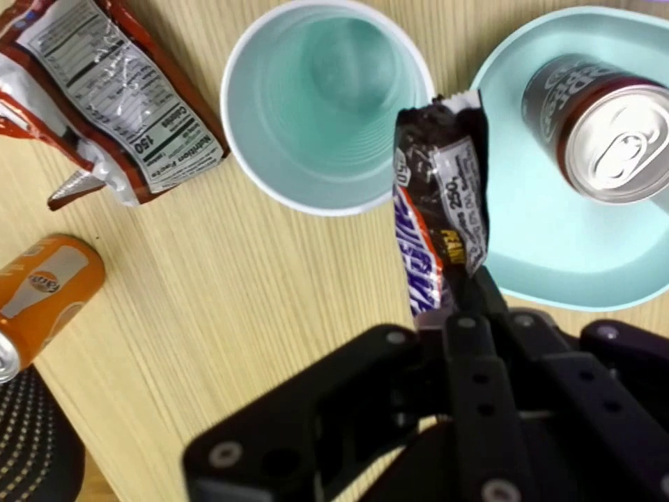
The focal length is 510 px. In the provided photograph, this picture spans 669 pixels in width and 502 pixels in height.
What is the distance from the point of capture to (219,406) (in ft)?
1.58

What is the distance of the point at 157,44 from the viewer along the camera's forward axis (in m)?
0.32

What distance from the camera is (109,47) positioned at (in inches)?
11.72

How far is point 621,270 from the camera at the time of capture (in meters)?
0.36

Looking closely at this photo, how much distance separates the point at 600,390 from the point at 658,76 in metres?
0.29

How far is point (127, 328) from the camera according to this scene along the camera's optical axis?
0.45m

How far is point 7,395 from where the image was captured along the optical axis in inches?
27.91

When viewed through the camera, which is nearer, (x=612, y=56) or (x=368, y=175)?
(x=368, y=175)

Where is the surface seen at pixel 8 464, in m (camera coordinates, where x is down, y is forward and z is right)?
(0.271, 0.685, -0.412)

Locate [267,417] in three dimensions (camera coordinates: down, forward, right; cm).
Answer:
(3.1, 9.5, -1.2)

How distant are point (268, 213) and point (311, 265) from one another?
0.05 metres

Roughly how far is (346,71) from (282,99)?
0.06 meters

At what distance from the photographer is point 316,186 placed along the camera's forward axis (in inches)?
10.01

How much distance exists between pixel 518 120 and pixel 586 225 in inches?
3.71

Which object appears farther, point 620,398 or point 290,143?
point 290,143

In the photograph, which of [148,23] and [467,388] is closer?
[467,388]

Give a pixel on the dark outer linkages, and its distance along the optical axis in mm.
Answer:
(295, 411), 96 mm

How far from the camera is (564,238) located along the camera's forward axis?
1.166 feet
